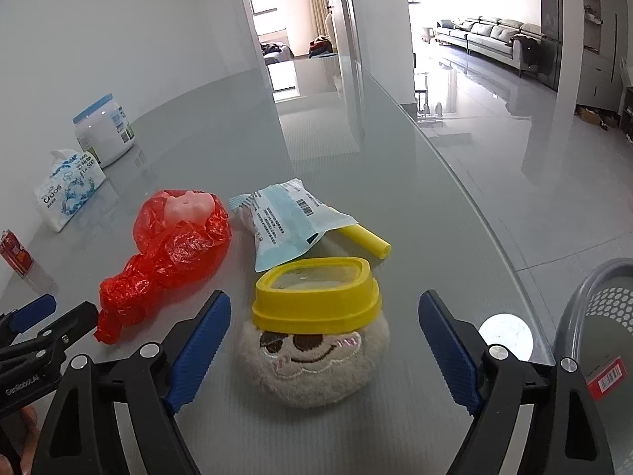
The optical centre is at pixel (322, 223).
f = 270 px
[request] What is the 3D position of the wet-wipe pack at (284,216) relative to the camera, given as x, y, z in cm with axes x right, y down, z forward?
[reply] -2.8, -0.8, 19.2
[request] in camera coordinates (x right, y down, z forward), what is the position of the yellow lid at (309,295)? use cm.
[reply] -0.7, 3.0, 12.3
